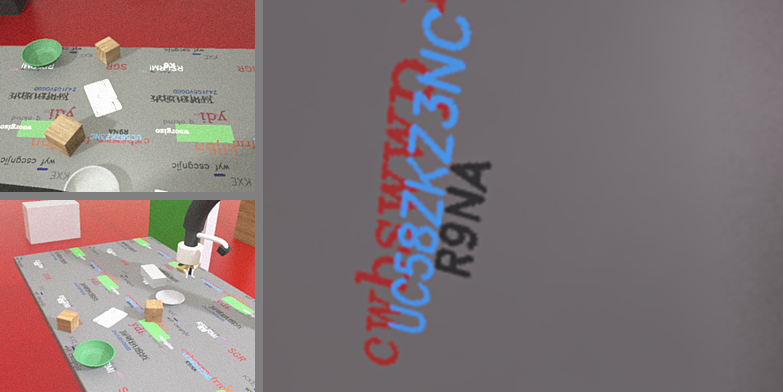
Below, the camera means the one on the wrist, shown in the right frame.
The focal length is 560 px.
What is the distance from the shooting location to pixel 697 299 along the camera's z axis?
0.502 ft

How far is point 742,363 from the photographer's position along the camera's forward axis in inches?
6.13

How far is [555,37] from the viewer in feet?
0.464

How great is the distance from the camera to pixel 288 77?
0.525ft

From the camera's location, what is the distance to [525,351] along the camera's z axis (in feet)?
0.560

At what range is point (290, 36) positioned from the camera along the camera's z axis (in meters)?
0.156
